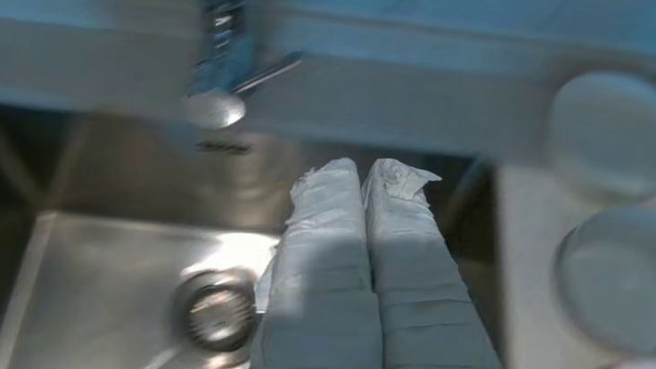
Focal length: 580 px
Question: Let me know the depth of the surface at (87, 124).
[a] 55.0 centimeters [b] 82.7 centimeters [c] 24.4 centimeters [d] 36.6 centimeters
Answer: a

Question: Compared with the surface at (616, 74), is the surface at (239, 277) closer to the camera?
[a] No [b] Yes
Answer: a

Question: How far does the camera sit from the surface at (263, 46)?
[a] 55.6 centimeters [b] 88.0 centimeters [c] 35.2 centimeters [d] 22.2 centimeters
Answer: a

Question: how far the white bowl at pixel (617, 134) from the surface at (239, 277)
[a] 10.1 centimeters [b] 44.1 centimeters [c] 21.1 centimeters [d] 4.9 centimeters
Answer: b

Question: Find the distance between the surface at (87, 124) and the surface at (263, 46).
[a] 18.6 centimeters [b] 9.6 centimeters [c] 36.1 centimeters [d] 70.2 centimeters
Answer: a

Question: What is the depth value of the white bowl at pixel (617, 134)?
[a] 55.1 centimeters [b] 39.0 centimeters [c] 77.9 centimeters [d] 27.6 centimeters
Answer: a

